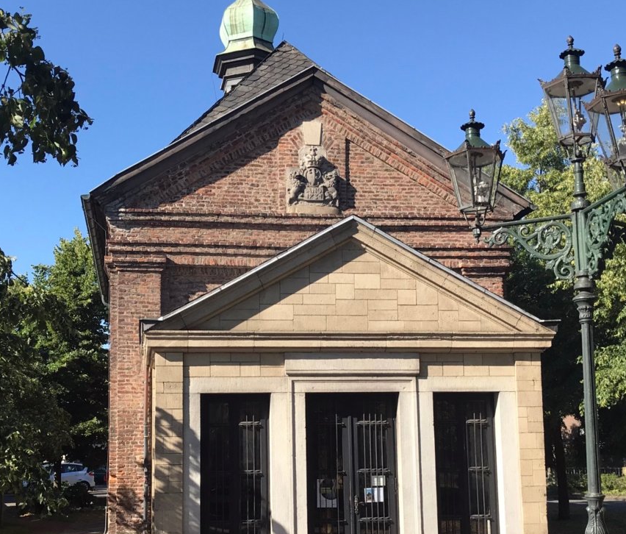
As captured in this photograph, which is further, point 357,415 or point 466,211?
point 357,415

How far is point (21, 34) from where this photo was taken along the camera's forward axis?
5398mm

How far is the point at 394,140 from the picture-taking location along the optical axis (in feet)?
59.0

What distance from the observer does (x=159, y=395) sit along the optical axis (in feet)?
41.3

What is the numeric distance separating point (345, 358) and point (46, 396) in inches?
488

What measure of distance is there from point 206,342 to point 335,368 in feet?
6.44

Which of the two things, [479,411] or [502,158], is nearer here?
[502,158]

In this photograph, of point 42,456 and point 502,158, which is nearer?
point 502,158

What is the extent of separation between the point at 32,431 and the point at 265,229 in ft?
19.2

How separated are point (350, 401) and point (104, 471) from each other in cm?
4307

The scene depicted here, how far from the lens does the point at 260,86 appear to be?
64.3 ft

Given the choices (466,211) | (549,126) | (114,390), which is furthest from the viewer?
(549,126)

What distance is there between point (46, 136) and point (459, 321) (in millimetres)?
8899

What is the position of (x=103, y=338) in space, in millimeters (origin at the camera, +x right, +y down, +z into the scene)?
(-7867, 2697, 33109)

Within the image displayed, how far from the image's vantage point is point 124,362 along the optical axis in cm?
1630

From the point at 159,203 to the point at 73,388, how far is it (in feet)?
52.7

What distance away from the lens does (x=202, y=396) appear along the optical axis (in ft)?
42.3

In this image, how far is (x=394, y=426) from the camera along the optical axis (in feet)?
43.4

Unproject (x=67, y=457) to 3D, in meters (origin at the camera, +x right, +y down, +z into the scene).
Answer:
(-9.19, 7.10, 32.88)

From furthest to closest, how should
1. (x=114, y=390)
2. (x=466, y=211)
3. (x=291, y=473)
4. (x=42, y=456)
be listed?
(x=42, y=456) → (x=114, y=390) → (x=291, y=473) → (x=466, y=211)

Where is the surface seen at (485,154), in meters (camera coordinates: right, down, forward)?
(1.79, -1.17, 9.13)

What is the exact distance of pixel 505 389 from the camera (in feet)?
44.2

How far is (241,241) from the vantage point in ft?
56.0
